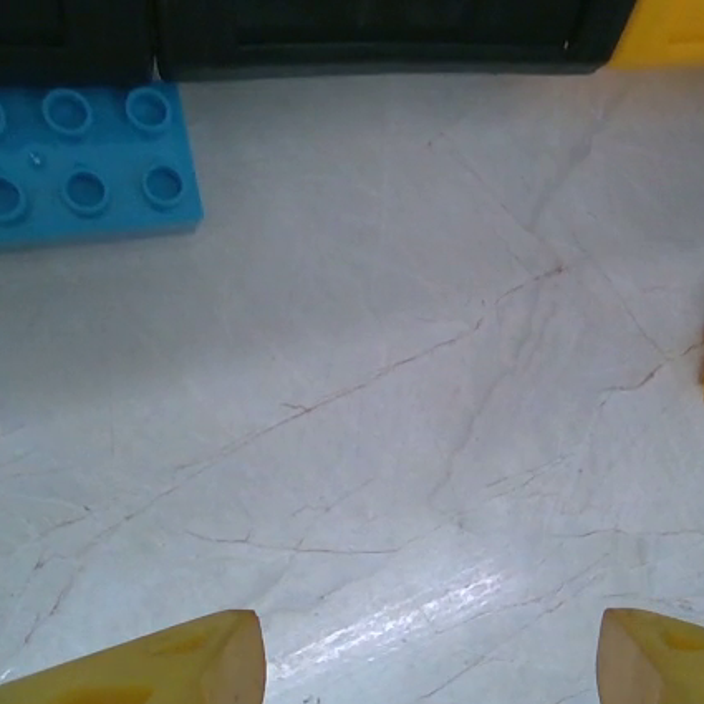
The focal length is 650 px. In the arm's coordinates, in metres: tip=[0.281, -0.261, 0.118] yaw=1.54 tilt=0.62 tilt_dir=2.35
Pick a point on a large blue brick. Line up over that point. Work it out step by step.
Large blue brick: pixel (45, 166)
Spot straight below the gripper: (270, 521)
Error right in the picture: about -0.053 m
Error up in the picture: about 0.084 m
Picture right, in the arm's axes = (cos(yaw), sin(yaw)) = (cos(1.54), sin(1.54)) = (0.031, 1.000)
Picture up, in the arm's axes = (-sin(yaw), cos(yaw)) = (-1.000, 0.031)
Move = error right * picture right + error up * picture up = -0.053 * (0.031, 1.000) + 0.084 * (-1.000, 0.031) = (-0.086, -0.050) m
Goal = tip + move = (0.281, -0.261) + (-0.086, -0.050) = (0.195, -0.311) m
Length of the move = sqrt((-0.086)^2 + (-0.050)^2) = 0.099 m
Already lined up (within 0.02 m)? 0.099 >= 0.02, so no
